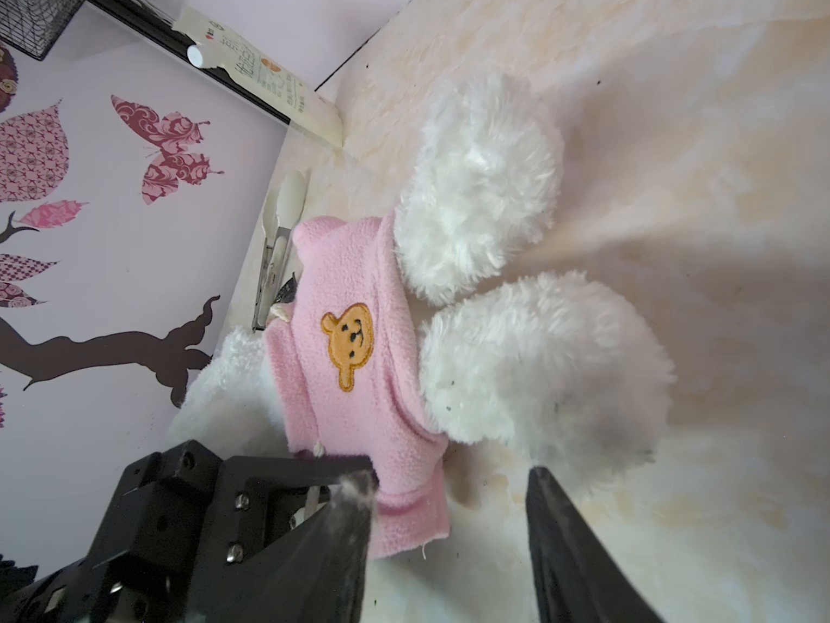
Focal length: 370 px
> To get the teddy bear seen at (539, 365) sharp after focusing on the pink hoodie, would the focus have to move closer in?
Yes.
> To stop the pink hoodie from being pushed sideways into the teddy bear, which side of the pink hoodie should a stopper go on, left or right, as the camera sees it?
Right.
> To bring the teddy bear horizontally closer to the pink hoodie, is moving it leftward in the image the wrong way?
No.
